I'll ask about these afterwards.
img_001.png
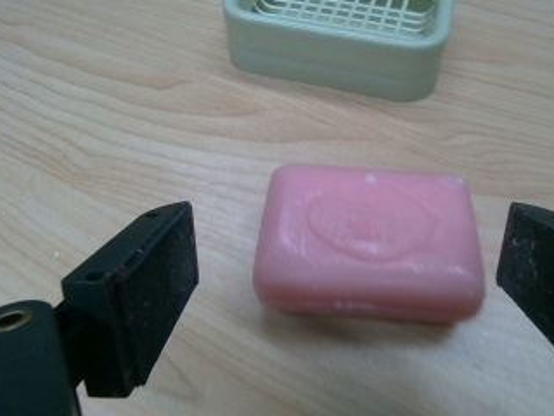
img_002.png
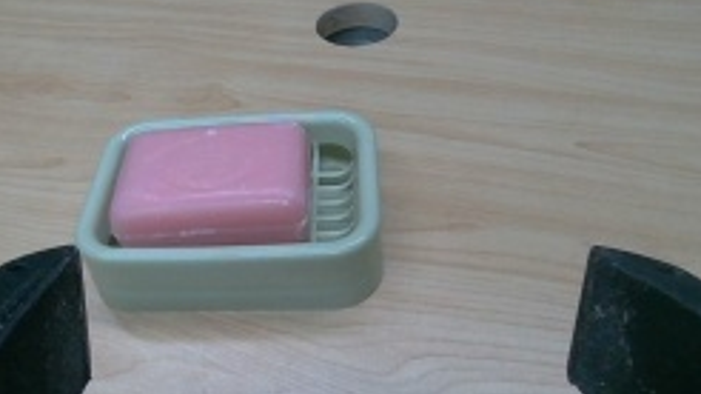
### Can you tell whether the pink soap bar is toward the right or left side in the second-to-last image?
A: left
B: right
B: right

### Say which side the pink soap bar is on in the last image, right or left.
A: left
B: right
A: left

